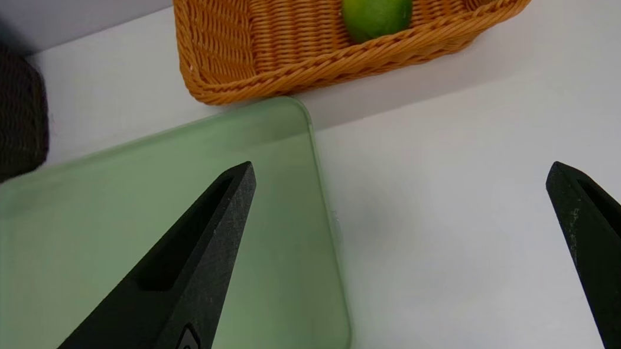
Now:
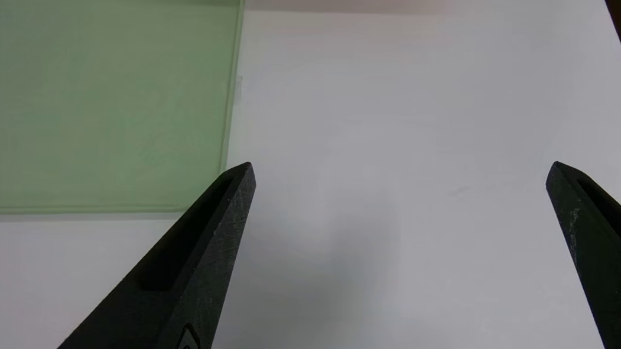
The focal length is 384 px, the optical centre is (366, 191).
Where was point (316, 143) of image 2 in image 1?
[427, 270]
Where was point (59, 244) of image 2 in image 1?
out of view
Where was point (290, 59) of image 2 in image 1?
[376, 181]
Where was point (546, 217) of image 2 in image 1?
out of view
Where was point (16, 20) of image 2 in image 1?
[136, 208]
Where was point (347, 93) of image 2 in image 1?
[443, 204]
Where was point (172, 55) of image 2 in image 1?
[269, 207]
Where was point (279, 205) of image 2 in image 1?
[412, 344]
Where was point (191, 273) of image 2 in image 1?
on the gripper
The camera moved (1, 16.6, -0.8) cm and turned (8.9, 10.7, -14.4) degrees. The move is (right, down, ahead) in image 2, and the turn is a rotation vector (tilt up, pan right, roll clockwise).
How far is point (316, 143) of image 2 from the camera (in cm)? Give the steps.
In image 1: (427, 270)
Lens distortion: small
With the camera's turn undone = (427, 270) rotated by (-8.9, -10.7, 14.4) degrees = (326, 338)
Shift in y = 338 - 143 = 195 px
Pixels from centre = 338 - 191 = 147 px
Depth = (focal length * move down - pixels from centre * move ahead) / shift = (384 * 16.6 - 147 * (-0.8)) / 195 = (6374.4 - (-117.6)) / 195 = 6492 / 195 = 33.3 cm
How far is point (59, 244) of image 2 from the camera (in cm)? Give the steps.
In image 1: out of view, so can't triangulate
Depth by eye: about 28.3 cm
